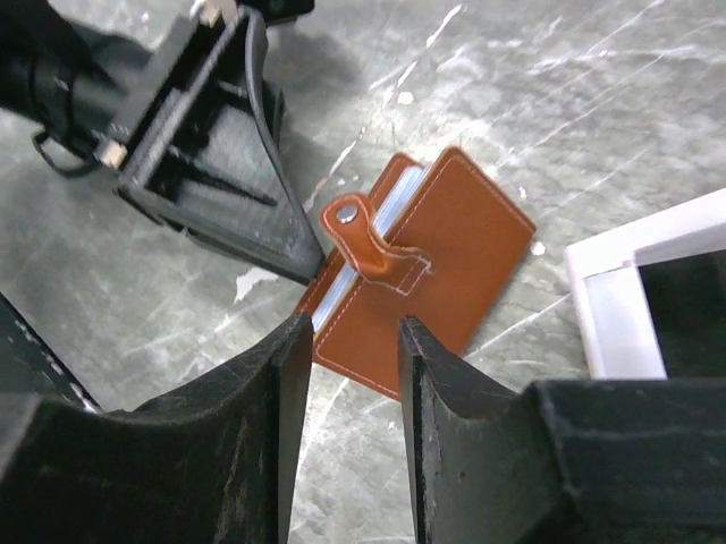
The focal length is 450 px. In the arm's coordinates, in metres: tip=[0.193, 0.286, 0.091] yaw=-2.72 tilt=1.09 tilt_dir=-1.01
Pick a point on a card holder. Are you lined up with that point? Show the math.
Card holder: pixel (454, 261)
Going straight down, the gripper lands at: (393, 327)
Gap right in the image: about 0.027 m
Gap up in the image: about 0.029 m
Image right, in the arm's axes = (cos(yaw), sin(yaw)) = (cos(-2.72), sin(-2.72)) = (-0.912, -0.409)
Image up, in the arm's axes = (-sin(yaw), cos(yaw)) = (0.409, -0.912)
Move = gap right * image right + gap up * image up = 0.027 * (-0.912, -0.409) + 0.029 * (0.409, -0.912) = (-0.013, -0.037) m
New position = tip + move = (0.193, 0.286) + (-0.013, -0.037) = (0.180, 0.249) m
Distance to move = sqrt((-0.013)^2 + (-0.037)^2) = 0.039 m
Lined up (within 0.02 m)? 0.039 >= 0.02, so no
